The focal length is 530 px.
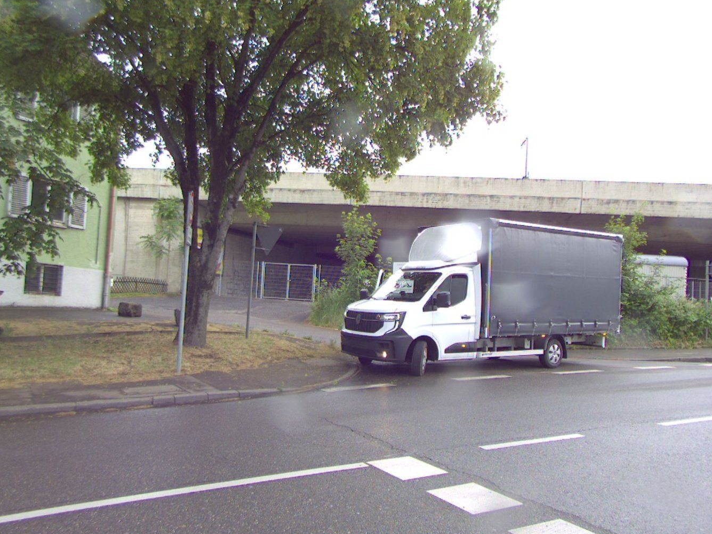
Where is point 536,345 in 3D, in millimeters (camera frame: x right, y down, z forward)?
(4234, 1796, 12855)

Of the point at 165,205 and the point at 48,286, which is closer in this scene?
the point at 48,286

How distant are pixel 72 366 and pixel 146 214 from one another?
2464 centimetres

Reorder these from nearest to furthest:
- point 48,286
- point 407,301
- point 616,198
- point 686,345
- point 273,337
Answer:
point 407,301 → point 273,337 → point 48,286 → point 686,345 → point 616,198

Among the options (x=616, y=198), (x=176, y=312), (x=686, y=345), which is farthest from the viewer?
(x=616, y=198)

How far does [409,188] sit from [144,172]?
52.3ft

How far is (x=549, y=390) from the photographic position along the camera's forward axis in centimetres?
896

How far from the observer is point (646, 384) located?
10.0 m

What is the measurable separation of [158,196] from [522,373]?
25323mm

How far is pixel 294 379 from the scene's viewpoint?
9.06 m

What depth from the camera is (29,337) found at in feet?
33.1

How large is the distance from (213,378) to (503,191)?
24890 millimetres

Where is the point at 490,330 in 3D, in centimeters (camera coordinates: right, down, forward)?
(290, 134, 1178)

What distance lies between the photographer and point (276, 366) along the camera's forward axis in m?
10.1

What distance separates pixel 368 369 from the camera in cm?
1069

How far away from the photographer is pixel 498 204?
30450 millimetres

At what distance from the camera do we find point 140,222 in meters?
31.4

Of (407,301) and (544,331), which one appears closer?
(407,301)

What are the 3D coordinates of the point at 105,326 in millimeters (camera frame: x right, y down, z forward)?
(-6024, 1367, 12051)

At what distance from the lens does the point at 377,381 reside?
369 inches

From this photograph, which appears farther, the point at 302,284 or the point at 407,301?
the point at 302,284

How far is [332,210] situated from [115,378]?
84.4 ft

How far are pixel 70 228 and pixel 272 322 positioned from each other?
7.44 m
